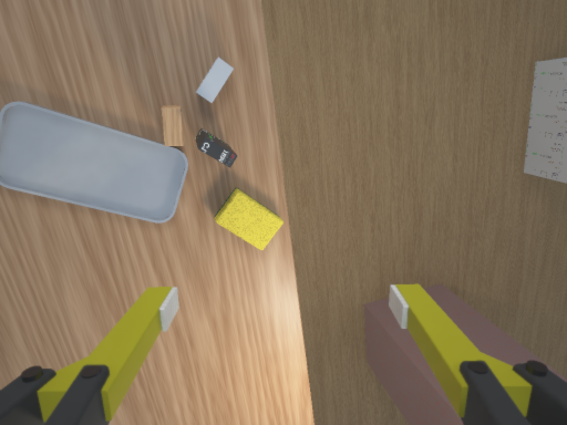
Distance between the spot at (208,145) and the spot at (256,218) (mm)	170
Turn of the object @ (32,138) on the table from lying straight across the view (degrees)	20
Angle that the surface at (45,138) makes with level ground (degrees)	0
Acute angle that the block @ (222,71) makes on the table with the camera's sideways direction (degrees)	54
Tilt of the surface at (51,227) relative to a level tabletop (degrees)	0
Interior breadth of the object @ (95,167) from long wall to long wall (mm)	111
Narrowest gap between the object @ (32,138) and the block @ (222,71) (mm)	82
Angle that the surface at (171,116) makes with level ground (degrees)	0
